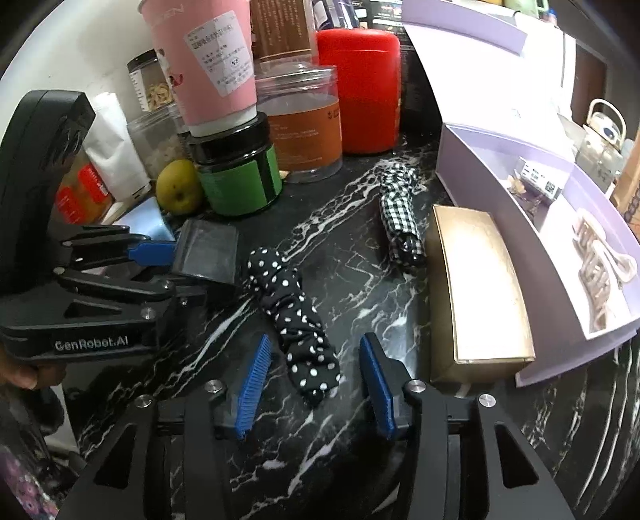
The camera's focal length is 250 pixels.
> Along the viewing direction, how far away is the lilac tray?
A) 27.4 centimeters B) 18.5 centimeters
B) 18.5 centimeters
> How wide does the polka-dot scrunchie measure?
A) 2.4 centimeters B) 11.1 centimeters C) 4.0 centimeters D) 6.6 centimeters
A) 2.4 centimeters
